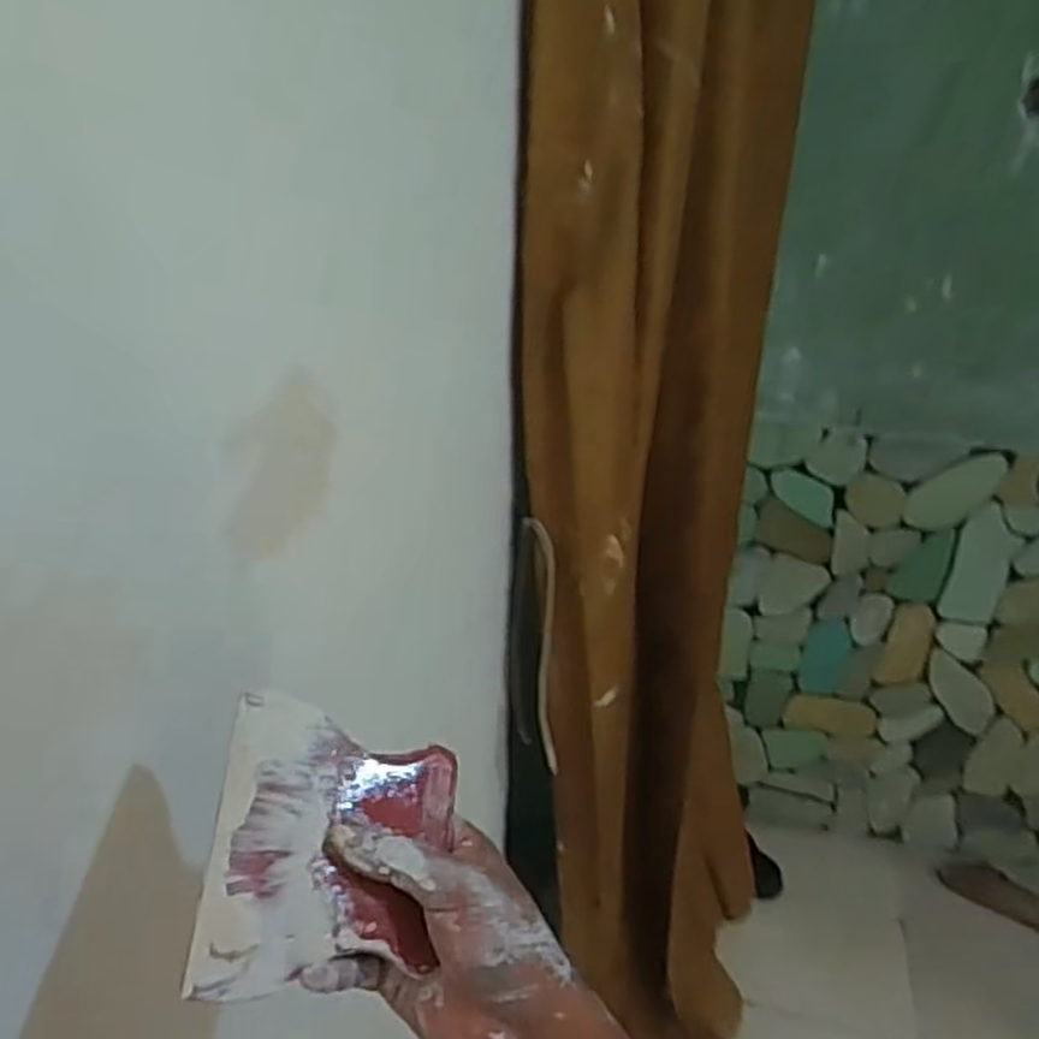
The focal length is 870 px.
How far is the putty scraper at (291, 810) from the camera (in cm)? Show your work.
Opposite edges: (250, 691), (248, 1000)
Real size ≈ 13.6 cm
Size in the image = sqrt((250 - 248)^2 + (1000 - 691)^2) = 309 px
Depth = focal length * real size / size in the image = 870 * 13.6 / 309 = 38.3 cm
